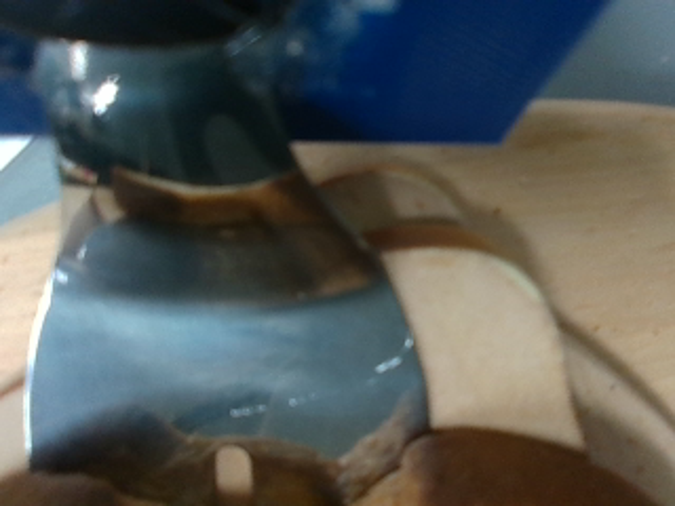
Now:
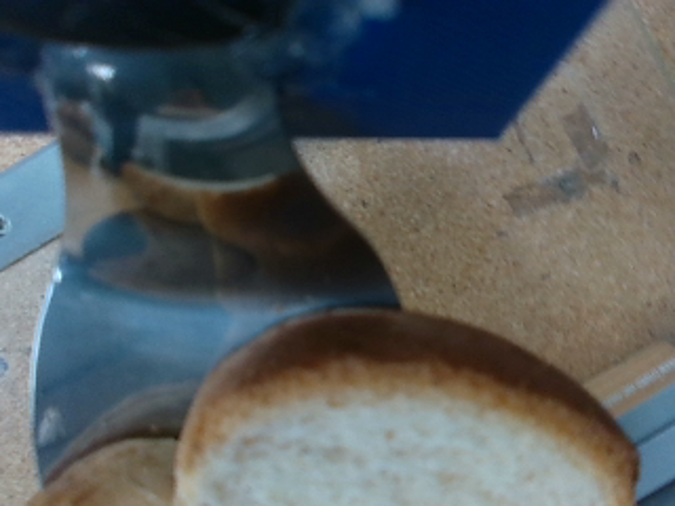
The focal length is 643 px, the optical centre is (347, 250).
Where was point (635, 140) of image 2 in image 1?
out of view
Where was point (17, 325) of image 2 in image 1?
out of view
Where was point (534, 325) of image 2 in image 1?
out of view
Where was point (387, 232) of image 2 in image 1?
out of view
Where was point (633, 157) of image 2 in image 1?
out of view
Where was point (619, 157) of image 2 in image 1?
out of view
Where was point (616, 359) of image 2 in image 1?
out of view
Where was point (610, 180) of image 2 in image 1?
out of view
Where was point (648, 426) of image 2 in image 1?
out of view
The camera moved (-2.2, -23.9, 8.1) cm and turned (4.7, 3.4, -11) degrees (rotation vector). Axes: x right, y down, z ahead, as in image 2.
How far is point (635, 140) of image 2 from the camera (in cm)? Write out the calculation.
In image 1: out of view, so can't triangulate
Depth by eye ≈ 25.3 cm
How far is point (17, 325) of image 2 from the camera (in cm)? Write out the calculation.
In image 1: out of view, so can't triangulate
Depth by eye ≈ 24.7 cm
